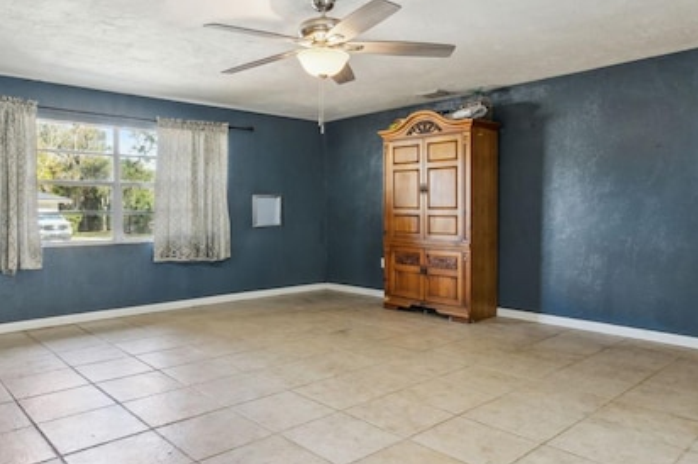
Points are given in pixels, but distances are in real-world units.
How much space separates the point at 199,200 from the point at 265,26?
2.88 meters

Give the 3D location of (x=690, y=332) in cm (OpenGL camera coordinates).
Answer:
(284, -84, -474)

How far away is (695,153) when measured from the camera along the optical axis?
15.3 ft

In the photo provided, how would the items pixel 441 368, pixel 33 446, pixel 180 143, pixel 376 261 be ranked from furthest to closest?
pixel 376 261, pixel 180 143, pixel 441 368, pixel 33 446

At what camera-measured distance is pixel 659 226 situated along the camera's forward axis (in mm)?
4847

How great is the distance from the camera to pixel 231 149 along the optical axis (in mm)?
6340

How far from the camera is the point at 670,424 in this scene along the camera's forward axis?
3.07m

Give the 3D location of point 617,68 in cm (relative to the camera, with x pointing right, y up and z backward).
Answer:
(244, 152, -500)

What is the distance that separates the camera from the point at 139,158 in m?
5.49

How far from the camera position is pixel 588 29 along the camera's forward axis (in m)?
3.93

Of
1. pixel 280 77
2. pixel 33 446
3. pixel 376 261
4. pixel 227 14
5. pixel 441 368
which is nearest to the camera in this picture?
pixel 33 446

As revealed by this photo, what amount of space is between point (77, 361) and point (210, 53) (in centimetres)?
268

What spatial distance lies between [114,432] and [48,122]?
3592mm

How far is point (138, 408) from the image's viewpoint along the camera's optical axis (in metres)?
2.94

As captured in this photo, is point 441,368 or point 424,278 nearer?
point 441,368

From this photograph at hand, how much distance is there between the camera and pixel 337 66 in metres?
3.14

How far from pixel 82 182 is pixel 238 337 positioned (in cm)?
239

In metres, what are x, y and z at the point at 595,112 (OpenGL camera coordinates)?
(2.31, 1.15, -5.14)

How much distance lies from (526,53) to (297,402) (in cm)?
341

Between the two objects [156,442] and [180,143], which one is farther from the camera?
[180,143]

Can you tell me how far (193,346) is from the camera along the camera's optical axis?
427 centimetres

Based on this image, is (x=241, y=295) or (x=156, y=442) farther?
(x=241, y=295)

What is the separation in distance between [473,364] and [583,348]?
1.17 meters
